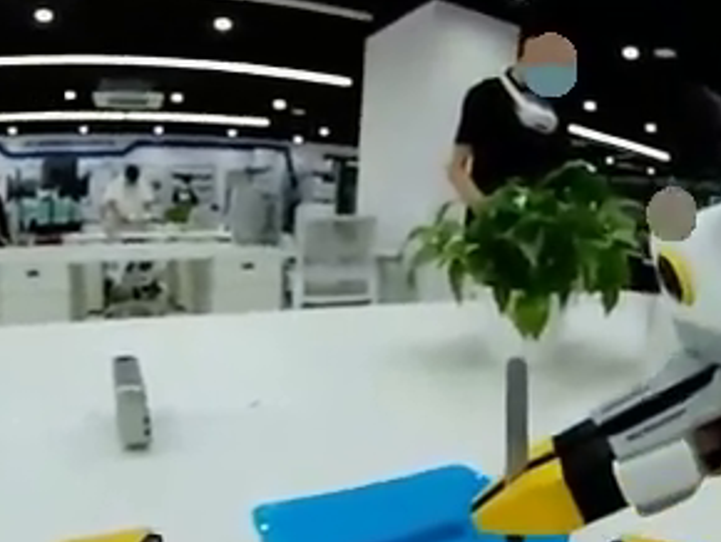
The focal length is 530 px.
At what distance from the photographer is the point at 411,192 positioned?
3.510 metres

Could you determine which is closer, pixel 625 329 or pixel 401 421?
pixel 401 421

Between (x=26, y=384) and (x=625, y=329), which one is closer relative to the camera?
(x=26, y=384)

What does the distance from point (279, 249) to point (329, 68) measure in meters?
2.908

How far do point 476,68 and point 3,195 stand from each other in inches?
191.19

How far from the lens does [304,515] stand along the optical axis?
31.2 centimetres

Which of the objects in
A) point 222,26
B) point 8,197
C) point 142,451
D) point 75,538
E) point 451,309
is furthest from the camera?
point 8,197

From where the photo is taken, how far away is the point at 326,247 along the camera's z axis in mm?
3061

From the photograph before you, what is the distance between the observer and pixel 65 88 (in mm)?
4881

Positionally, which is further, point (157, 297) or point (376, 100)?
point (157, 297)

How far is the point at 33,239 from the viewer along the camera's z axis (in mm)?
4772

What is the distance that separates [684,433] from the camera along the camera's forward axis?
0.157 meters

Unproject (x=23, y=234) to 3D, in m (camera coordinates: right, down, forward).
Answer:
(-3.560, -0.406, 4.718)

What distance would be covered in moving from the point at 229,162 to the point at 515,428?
5.390 meters

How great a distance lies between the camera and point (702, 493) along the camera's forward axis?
0.382 m

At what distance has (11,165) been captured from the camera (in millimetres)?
4751

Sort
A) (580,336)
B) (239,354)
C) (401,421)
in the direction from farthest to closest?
(580,336)
(239,354)
(401,421)

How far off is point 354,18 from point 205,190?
234.7 cm

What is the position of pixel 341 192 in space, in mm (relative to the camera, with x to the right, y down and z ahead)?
(-181, -750, 5017)

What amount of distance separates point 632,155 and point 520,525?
16.591ft

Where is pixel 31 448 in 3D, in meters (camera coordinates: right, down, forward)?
(-0.341, 0.177, 0.440)

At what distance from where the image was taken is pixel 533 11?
340.7 centimetres

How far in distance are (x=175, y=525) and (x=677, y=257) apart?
0.377 meters
